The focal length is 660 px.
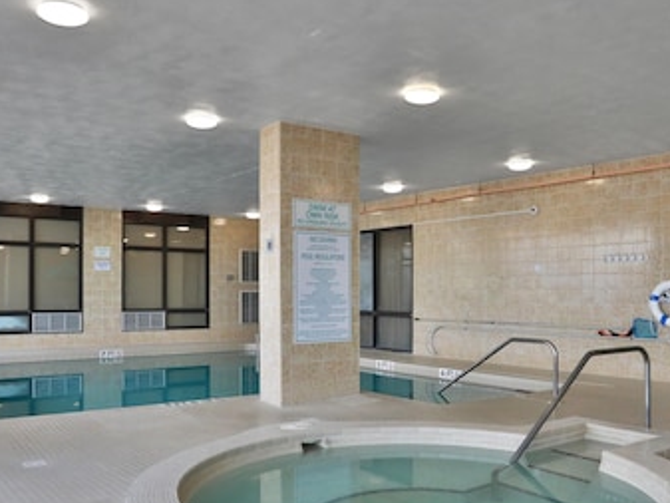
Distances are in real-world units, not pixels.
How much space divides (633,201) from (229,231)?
8.88 meters

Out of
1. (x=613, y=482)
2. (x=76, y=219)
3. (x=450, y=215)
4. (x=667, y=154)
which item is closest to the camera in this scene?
(x=613, y=482)

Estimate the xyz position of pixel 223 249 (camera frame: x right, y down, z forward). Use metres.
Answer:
(-2.39, -0.02, 14.37)

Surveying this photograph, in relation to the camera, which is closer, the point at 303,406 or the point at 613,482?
the point at 613,482

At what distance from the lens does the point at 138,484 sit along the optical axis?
11.0 ft

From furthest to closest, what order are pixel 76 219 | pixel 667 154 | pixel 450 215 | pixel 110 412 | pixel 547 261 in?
pixel 76 219
pixel 450 215
pixel 547 261
pixel 667 154
pixel 110 412

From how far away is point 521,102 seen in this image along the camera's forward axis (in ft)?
18.1

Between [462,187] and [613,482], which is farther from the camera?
[462,187]

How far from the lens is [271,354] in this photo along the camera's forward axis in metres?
5.99

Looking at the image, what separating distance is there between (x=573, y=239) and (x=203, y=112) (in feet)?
16.8

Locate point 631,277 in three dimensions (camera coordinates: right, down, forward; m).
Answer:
(3.59, 0.32, 7.82)

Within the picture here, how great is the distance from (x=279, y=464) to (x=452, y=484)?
1.15 m

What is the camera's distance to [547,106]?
5.62 meters

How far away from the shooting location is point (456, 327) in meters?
10.3

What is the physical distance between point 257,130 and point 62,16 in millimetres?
2878

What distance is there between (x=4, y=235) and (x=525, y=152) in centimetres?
943

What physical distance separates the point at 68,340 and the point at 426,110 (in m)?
9.45

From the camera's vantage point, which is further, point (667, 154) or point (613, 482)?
point (667, 154)

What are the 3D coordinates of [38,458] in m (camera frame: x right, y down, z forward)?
(-1.86, 1.31, 4.17)

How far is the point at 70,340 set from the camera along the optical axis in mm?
12624

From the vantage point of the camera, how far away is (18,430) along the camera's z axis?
5029mm

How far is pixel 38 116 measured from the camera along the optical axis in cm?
625

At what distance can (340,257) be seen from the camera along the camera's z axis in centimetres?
626
